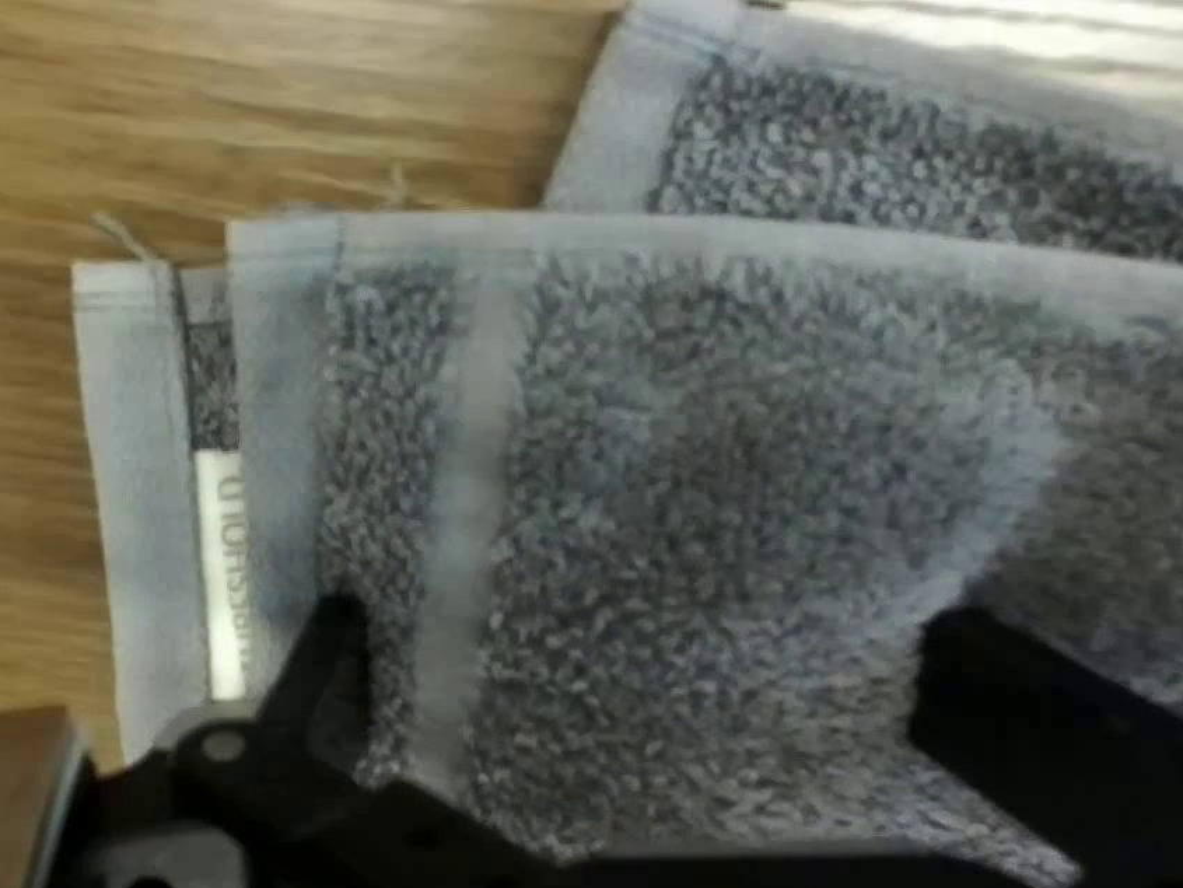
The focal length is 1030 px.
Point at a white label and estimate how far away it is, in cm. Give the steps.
Location: (223, 574)
Opposite edges: (216, 450), (233, 699)
Span in the image = √((233 - 216)² + (699 - 450)²) = 250 px
True span ≈ 4.0 cm
Distance from the camera = focal length · true span / span in the image = 1030 · 4.0 / 250 = 16.5 cm
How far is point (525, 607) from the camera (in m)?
0.155
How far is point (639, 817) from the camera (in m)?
0.164
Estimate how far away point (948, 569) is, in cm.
15.1
